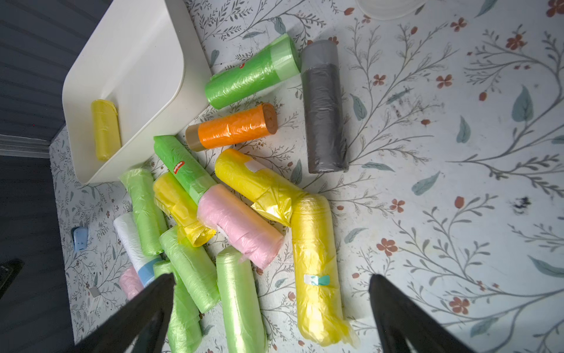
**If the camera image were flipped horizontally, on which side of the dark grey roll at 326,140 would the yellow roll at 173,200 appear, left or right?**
Right.

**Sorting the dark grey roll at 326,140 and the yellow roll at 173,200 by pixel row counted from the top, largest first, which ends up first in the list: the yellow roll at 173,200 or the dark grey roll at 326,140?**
The yellow roll.

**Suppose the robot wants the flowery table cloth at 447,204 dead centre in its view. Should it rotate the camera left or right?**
Right.

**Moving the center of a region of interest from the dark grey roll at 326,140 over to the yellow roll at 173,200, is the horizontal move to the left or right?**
Left.

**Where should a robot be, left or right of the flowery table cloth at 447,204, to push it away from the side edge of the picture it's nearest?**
Right.

